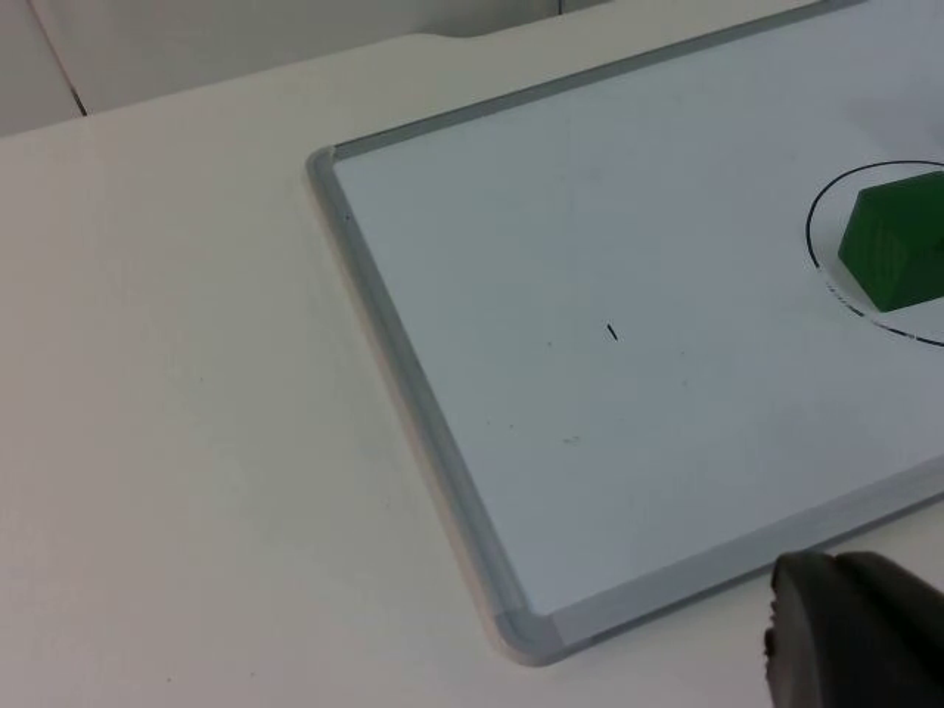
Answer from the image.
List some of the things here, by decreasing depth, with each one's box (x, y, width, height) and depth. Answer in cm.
- whiteboard: [310, 0, 634, 662], 47.8 cm
- green block: [839, 173, 105, 138], 47.1 cm

